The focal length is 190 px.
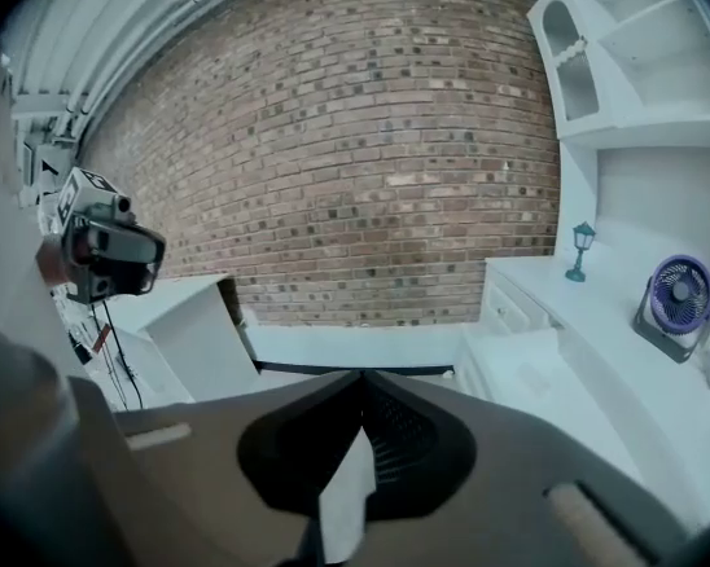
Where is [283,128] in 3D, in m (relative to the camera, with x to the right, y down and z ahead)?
(-0.336, -0.698, 0.719)

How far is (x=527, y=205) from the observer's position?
2.213ft

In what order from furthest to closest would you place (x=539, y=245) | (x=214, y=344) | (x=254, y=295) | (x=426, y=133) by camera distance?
(x=254, y=295) → (x=214, y=344) → (x=539, y=245) → (x=426, y=133)

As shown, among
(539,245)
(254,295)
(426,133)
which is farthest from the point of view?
(254,295)

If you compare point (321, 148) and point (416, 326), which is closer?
point (321, 148)

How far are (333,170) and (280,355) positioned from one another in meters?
1.179

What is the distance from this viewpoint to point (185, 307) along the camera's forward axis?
2.565 ft

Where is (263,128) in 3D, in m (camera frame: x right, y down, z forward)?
(-0.439, -0.721, 0.726)

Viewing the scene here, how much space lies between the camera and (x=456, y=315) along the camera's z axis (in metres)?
0.967

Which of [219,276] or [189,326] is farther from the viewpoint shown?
[219,276]

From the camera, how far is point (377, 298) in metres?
0.998

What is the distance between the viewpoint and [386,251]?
890 mm

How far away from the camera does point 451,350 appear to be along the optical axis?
1.011 m

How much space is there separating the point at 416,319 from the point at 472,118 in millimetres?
998

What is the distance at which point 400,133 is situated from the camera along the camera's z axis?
26.25 inches

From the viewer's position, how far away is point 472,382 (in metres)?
0.346

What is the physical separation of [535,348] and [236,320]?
1554mm

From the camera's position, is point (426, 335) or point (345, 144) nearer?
point (345, 144)

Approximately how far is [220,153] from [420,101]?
99.6 cm

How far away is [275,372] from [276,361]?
0.083m

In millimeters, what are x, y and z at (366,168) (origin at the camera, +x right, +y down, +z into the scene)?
(43, -487, 753)

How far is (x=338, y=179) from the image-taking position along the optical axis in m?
0.788

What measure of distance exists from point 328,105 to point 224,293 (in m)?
1.222
